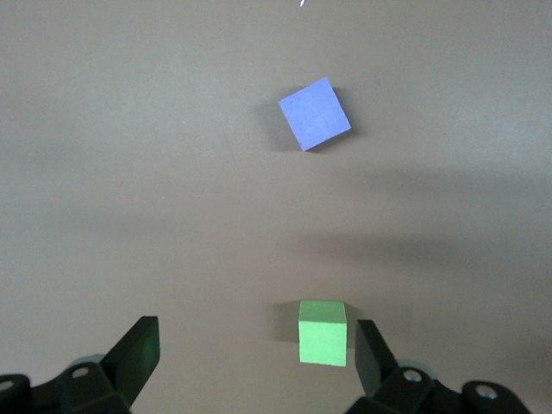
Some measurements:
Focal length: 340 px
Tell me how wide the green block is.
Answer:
~6.1 cm
